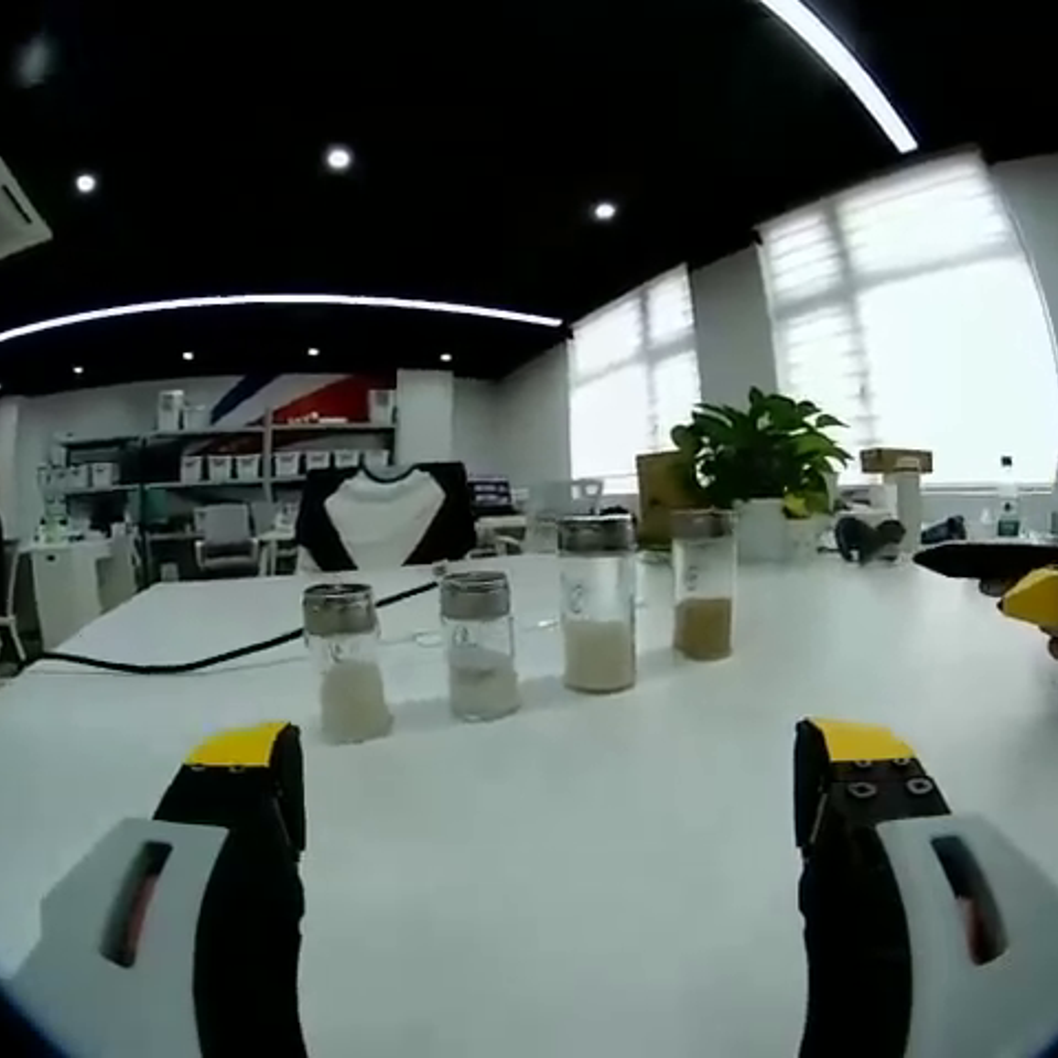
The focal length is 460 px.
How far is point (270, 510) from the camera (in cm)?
402.1
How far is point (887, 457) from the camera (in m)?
1.396
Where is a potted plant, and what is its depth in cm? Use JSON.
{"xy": [765, 461], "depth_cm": 86.1}
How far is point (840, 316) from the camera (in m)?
2.021
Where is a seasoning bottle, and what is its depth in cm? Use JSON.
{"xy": [594, 541], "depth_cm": 30.5}
